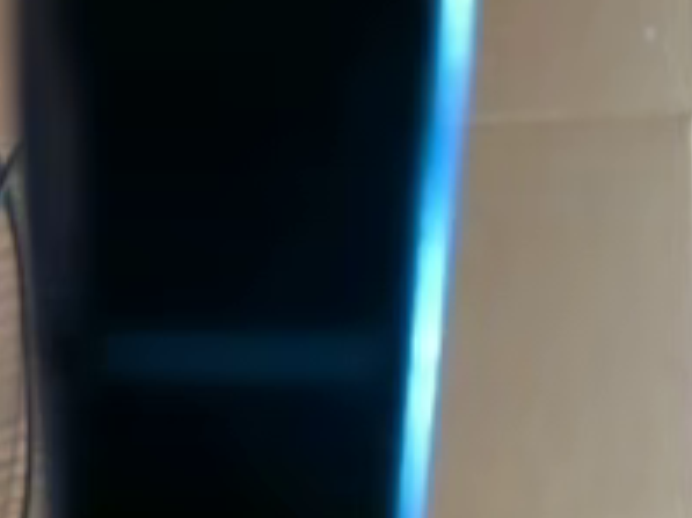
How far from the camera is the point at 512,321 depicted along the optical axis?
3.471ft

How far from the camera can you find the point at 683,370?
1049 millimetres

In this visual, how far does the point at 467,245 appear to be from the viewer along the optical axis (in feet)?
3.47

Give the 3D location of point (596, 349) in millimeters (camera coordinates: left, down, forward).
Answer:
(-221, 79, 1054)

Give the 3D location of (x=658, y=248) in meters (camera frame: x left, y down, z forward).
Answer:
(-0.275, -0.011, 1.045)

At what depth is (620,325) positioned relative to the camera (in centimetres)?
105.1

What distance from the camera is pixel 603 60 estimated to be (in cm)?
104.3

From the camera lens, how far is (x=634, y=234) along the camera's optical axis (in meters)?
1.05

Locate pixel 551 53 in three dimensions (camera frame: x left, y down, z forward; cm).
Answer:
(-18.4, -18.9, 104.6)

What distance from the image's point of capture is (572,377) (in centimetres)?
105.6

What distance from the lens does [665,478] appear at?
105.5cm

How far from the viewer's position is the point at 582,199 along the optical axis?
1.05m
